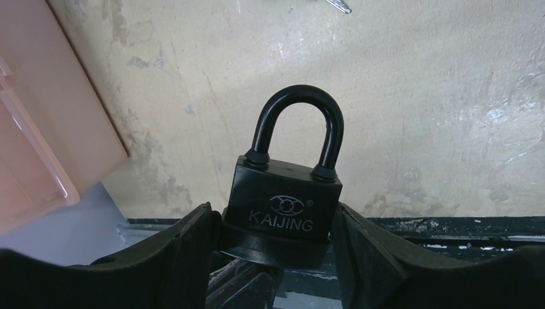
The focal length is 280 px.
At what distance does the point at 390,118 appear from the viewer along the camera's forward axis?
0.864ft

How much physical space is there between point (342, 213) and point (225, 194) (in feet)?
1.035

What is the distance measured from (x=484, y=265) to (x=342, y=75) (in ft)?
0.797

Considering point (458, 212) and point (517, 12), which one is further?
point (458, 212)

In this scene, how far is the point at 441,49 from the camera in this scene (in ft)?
0.723

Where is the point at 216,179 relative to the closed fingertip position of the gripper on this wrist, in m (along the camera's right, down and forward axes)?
(-0.089, 0.006, 0.267)

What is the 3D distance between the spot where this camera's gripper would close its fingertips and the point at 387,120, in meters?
0.170

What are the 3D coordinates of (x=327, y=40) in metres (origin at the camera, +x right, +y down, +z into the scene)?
(0.046, -0.108, 0.255)

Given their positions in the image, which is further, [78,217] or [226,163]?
[78,217]

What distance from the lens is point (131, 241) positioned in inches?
25.40

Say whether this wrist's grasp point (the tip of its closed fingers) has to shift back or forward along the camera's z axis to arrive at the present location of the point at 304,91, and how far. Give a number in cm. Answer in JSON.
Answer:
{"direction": "back", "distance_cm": 2.3}

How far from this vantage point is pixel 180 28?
318 millimetres

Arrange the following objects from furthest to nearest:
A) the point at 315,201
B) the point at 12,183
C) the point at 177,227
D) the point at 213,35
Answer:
the point at 12,183 → the point at 213,35 → the point at 315,201 → the point at 177,227

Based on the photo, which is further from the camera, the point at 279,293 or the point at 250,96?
the point at 279,293

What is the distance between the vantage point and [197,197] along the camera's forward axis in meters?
0.457

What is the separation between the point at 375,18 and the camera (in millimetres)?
231

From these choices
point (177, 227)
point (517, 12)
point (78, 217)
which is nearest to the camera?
point (177, 227)

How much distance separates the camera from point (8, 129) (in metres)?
0.337

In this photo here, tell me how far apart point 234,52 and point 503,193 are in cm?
29.6

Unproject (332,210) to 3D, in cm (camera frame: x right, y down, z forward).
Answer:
(2.6, 2.5, 13.3)

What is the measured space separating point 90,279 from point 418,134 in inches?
10.62

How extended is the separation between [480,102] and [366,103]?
0.297 ft

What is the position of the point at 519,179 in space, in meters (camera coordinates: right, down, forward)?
(0.210, 0.018, 0.239)

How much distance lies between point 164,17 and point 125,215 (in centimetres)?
45.4

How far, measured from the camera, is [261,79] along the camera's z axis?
0.994ft

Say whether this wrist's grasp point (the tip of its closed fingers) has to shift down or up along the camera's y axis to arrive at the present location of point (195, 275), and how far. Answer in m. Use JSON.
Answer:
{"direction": "down", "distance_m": 0.020}

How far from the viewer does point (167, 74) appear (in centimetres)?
35.9
